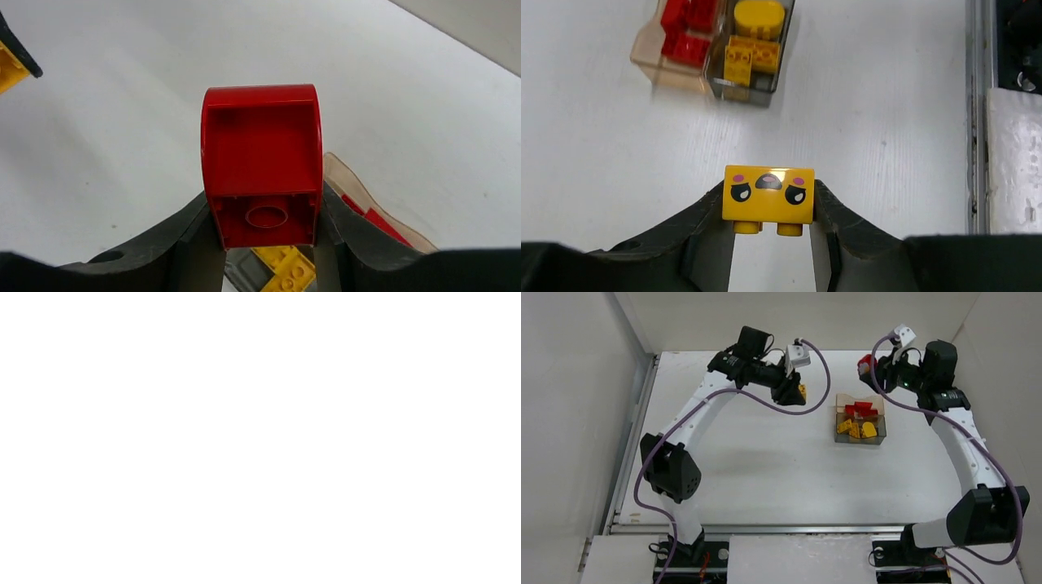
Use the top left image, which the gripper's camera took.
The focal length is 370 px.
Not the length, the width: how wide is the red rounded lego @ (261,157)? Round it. roughly 3 cm
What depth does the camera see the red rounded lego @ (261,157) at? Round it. roughly 10 cm
